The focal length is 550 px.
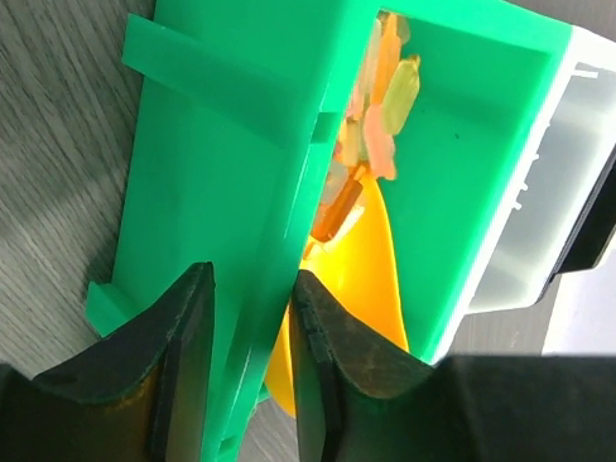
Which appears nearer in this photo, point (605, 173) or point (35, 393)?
point (35, 393)

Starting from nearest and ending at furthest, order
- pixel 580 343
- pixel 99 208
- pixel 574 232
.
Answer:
pixel 99 208, pixel 574 232, pixel 580 343

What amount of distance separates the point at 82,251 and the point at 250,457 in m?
0.211

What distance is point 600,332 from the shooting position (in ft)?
2.629

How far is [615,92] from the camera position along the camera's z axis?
0.271 meters

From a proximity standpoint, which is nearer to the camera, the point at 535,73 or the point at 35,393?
the point at 35,393

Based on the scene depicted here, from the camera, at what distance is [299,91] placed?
4.29 inches

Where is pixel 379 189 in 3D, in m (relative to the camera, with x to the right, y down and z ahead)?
(0.029, -0.017, 0.229)

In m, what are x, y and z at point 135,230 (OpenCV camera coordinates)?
(-0.056, 0.000, 0.172)

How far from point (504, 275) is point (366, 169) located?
0.160 metres

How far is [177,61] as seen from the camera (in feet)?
0.443

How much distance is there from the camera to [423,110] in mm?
211

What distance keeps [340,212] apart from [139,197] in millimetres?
76

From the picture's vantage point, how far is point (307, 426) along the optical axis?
0.319 ft

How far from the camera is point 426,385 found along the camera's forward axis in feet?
0.139

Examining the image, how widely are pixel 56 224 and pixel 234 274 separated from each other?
0.068m

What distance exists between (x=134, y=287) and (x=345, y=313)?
3.72 inches

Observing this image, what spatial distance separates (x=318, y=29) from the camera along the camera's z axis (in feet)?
0.355

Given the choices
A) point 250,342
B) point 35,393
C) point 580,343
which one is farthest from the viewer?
point 580,343

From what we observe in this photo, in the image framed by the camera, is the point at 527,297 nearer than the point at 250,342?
No

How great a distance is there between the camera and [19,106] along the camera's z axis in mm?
139

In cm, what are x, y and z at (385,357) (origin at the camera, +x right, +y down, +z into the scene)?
(1.1, 1.9, 8.5)
